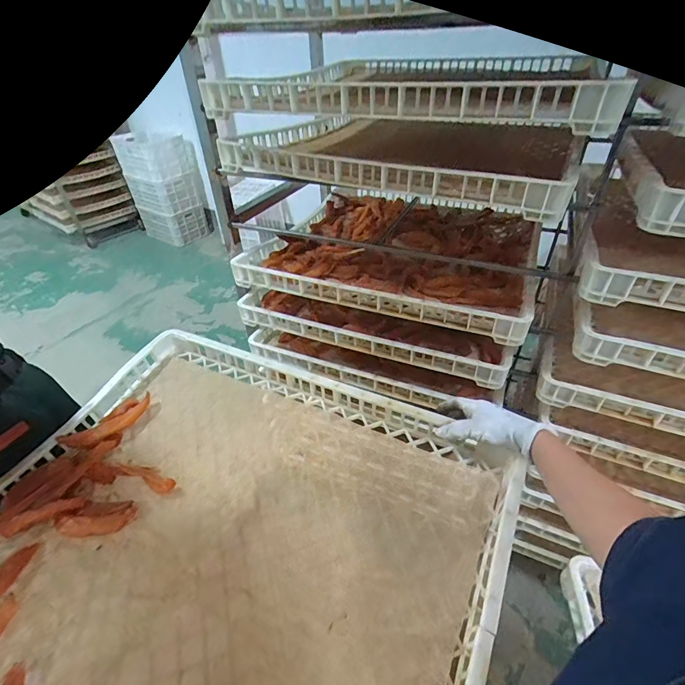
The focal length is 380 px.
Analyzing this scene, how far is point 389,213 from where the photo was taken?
120.5 centimetres

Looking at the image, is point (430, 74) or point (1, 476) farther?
point (430, 74)

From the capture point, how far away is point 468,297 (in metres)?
0.820

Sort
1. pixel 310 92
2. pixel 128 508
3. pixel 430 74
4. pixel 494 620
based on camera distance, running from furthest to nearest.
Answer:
pixel 430 74 > pixel 310 92 > pixel 128 508 > pixel 494 620

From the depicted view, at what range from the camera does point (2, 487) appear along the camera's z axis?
1.850 ft

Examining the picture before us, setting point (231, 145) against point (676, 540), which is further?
point (231, 145)

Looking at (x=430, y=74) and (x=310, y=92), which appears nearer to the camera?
(x=310, y=92)

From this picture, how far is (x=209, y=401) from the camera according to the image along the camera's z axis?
682 mm

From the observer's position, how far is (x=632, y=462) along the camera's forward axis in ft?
2.576

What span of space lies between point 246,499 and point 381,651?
0.240m

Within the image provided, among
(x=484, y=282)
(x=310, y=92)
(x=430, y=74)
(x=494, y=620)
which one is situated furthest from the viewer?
(x=430, y=74)

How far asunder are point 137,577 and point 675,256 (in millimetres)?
1021

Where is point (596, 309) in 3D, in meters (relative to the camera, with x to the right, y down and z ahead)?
(0.490, -0.063, 0.742)

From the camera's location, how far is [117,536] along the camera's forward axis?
520 mm

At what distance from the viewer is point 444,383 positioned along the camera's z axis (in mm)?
959

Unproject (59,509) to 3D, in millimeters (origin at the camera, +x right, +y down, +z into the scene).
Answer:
(-402, 237, 546)

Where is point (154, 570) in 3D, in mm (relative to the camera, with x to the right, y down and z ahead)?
(-231, 280, 471)

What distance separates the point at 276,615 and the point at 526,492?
2.472 feet

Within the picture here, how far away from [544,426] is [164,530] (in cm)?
52.0

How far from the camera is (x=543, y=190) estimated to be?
1.823 ft

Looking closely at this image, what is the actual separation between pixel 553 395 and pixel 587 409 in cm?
6.9

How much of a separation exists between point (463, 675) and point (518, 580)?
987 mm

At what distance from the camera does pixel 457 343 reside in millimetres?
907
